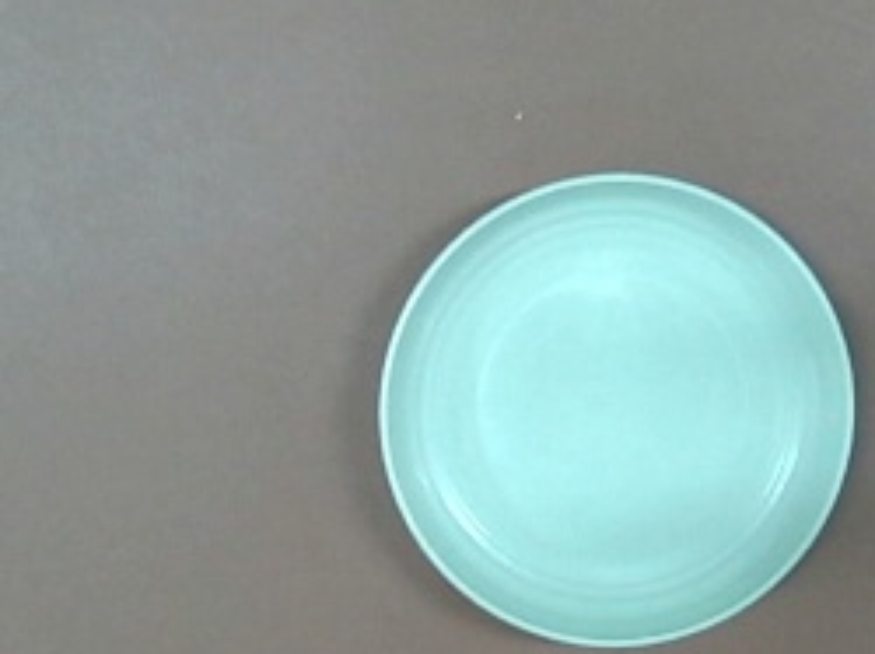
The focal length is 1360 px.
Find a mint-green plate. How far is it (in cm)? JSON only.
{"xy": [617, 386], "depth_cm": 54.1}
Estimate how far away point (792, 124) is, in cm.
52.7
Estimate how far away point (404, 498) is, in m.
0.531
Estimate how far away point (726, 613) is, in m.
0.537
